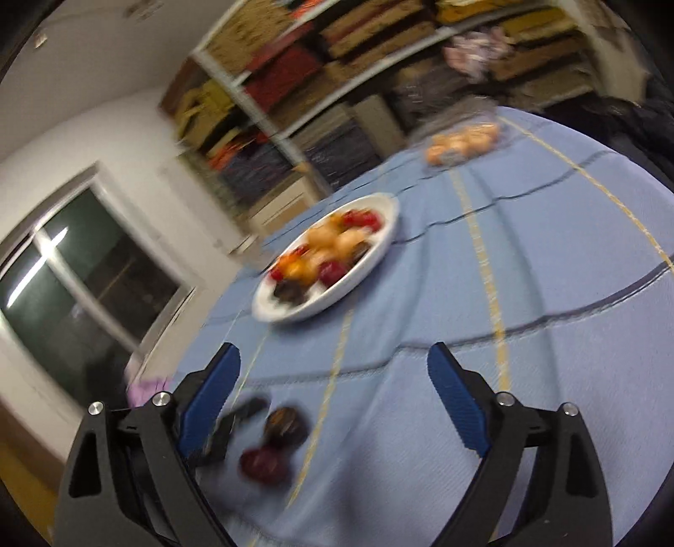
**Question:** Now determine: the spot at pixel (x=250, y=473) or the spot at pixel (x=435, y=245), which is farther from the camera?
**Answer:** The spot at pixel (x=435, y=245).

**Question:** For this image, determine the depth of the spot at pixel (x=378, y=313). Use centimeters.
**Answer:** Around 25 cm.

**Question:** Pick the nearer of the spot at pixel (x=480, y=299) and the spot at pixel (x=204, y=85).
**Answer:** The spot at pixel (x=480, y=299).

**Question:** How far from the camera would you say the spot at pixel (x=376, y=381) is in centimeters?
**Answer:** Around 19 cm.

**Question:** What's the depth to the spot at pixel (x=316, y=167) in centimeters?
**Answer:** Around 146 cm.

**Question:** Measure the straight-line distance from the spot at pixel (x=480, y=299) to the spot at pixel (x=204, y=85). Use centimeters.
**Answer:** Around 195 cm.

